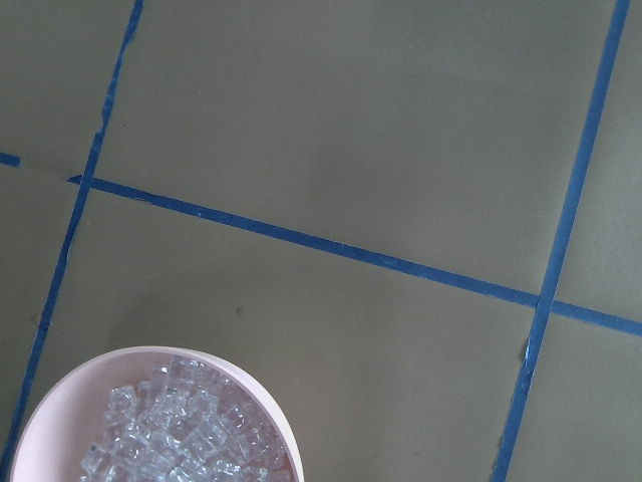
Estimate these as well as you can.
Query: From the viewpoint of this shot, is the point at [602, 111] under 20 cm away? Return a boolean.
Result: False
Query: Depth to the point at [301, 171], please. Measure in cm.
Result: Approximately 39.4 cm.
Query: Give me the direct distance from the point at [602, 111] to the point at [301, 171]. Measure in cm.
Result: Approximately 24.4 cm.
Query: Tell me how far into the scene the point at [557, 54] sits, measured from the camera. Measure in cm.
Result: It's 37.1 cm away.
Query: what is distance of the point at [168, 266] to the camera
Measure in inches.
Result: 15.9 in or so.
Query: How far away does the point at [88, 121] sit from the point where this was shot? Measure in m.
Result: The depth is 0.425 m.
